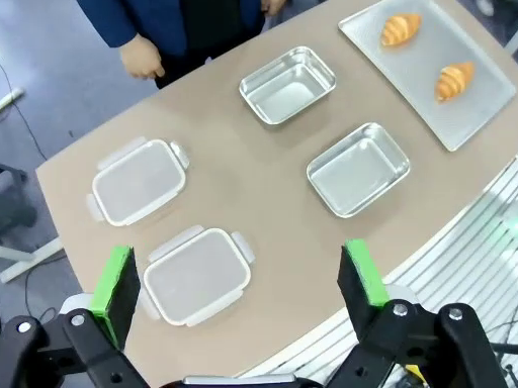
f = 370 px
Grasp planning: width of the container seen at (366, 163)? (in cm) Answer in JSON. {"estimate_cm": 18.3}
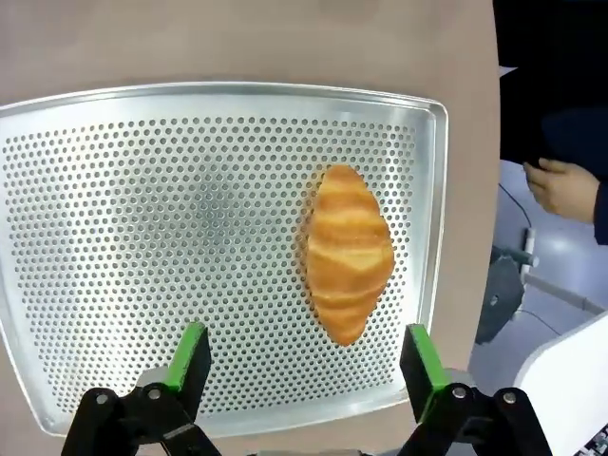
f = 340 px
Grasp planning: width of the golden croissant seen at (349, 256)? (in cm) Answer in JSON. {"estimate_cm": 6.3}
